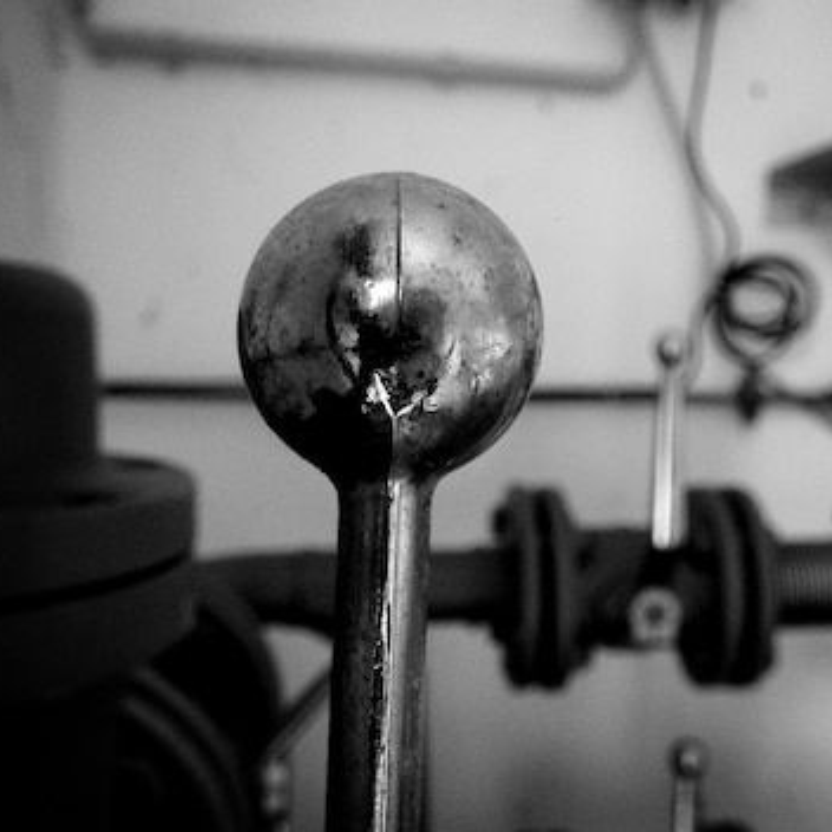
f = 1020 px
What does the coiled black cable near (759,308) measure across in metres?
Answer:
0.16 meters
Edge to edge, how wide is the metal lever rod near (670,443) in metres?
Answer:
0.03 meters
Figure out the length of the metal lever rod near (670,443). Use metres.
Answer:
0.22 meters
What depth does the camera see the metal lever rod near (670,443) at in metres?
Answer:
1.02 meters
